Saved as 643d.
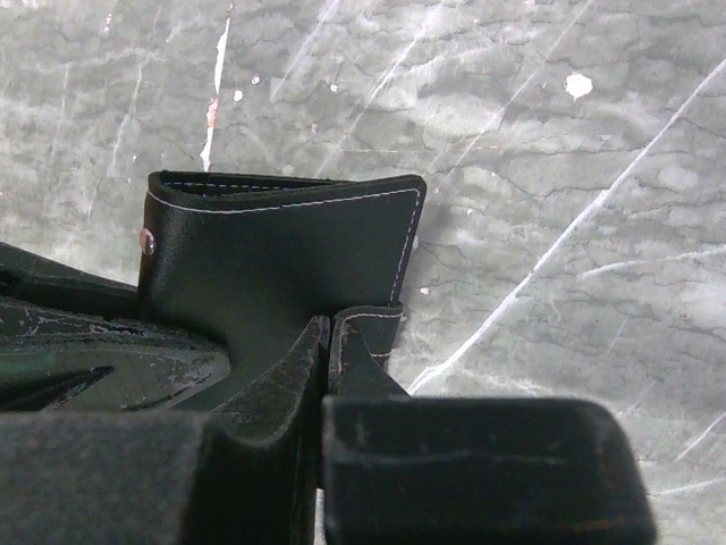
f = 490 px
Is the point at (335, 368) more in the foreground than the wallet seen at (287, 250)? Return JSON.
{"answer": true}
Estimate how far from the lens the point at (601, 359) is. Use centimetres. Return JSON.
{"answer_cm": 16.4}
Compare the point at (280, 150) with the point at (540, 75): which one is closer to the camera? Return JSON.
{"answer": "point at (540, 75)"}
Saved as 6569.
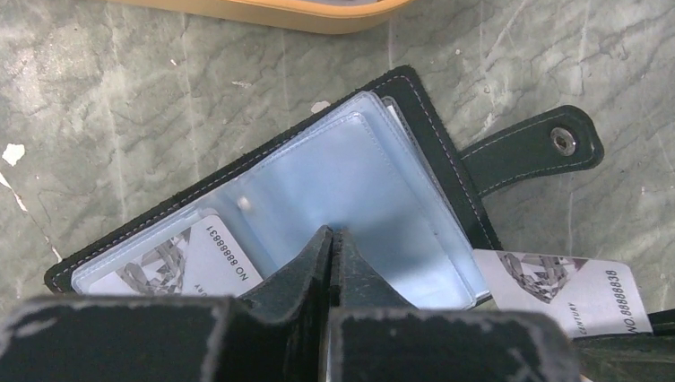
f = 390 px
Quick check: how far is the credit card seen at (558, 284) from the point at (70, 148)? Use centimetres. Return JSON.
{"answer_cm": 17.8}
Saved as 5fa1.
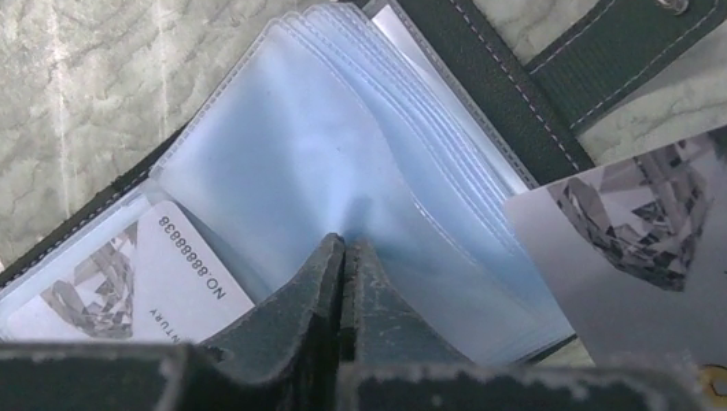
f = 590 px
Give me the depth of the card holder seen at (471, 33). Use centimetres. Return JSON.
{"answer_cm": 14.2}
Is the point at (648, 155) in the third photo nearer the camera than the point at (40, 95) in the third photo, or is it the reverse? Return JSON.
{"answer": "point at (648, 155) in the third photo"}
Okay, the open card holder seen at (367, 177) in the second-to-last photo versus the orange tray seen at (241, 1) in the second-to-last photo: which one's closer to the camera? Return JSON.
{"answer": "orange tray"}
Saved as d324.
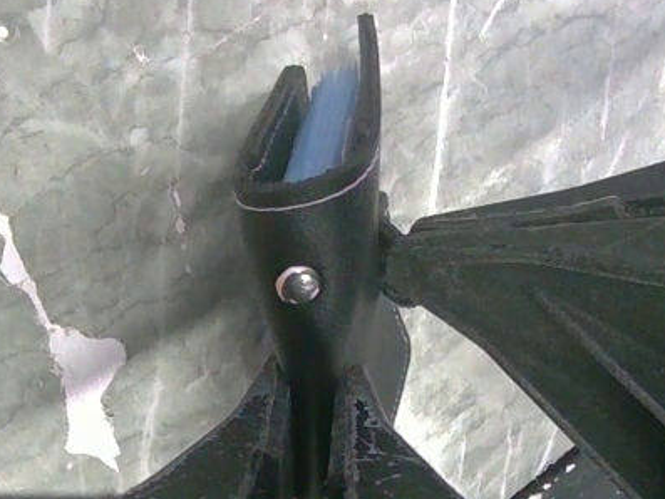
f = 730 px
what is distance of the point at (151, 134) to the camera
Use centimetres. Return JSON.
{"answer_cm": 16.1}
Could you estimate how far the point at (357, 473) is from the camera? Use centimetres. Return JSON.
{"answer_cm": 8.6}
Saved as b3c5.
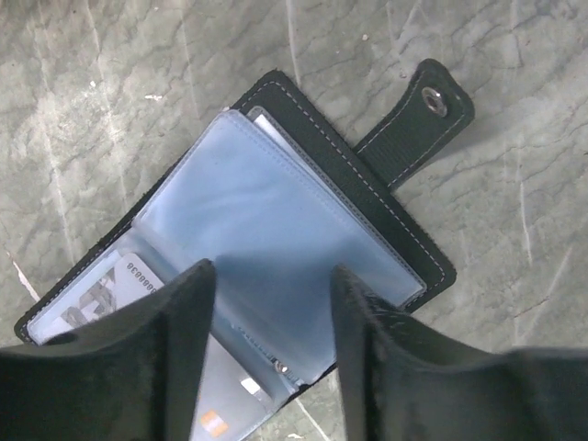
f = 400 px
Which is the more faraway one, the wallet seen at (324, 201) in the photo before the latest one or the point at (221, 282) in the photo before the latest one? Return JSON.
{"answer": "point at (221, 282) in the photo before the latest one"}
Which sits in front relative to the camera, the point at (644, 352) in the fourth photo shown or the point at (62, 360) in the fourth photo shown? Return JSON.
{"answer": "point at (644, 352) in the fourth photo shown"}
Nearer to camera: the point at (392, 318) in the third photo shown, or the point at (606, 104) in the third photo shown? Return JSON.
{"answer": "point at (392, 318) in the third photo shown"}
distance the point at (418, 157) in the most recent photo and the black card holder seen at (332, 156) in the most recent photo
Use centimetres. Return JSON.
{"answer_cm": 3.2}
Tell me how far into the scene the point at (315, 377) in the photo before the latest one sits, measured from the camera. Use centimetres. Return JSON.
{"answer_cm": 11.9}
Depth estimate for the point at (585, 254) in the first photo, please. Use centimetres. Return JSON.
{"answer_cm": 15.7}
